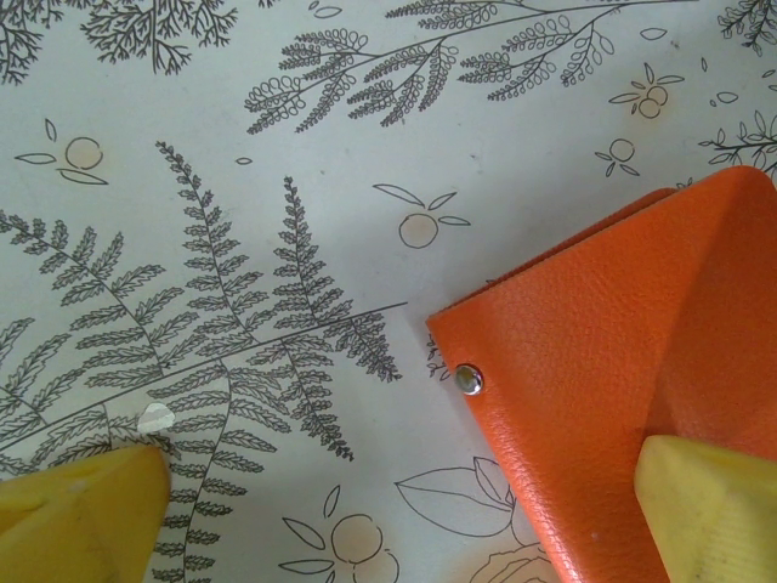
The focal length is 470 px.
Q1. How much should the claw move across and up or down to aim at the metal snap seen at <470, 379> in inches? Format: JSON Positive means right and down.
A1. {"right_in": 0.5, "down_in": -0.6}

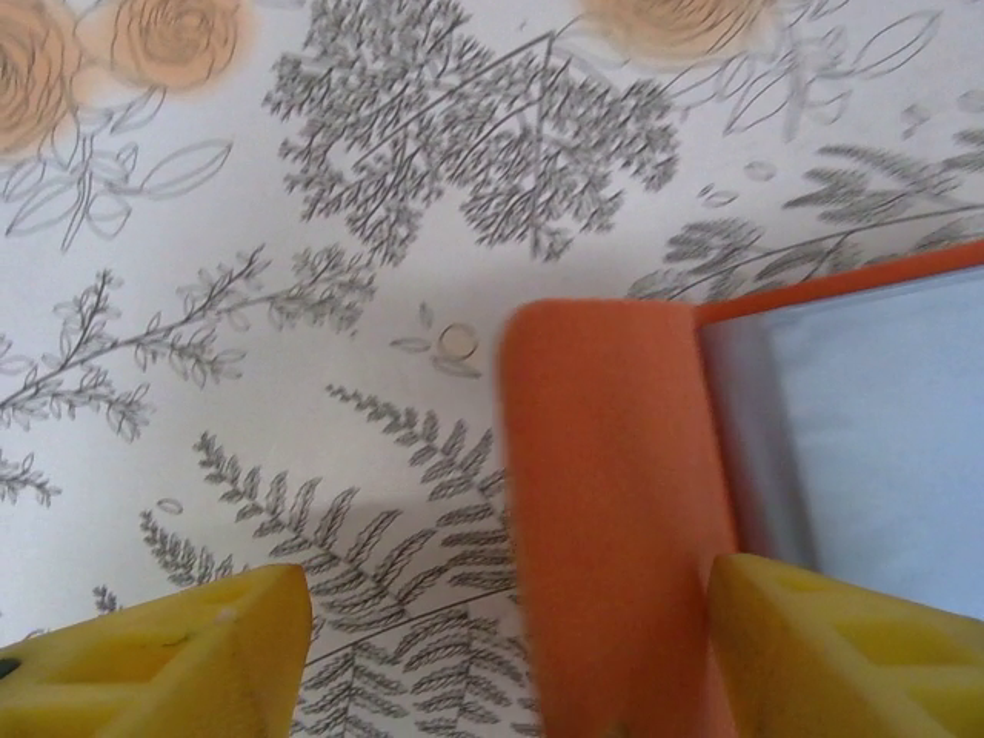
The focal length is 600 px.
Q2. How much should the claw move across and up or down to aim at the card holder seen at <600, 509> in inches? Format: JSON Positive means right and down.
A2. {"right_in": 0.6, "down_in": -0.4}

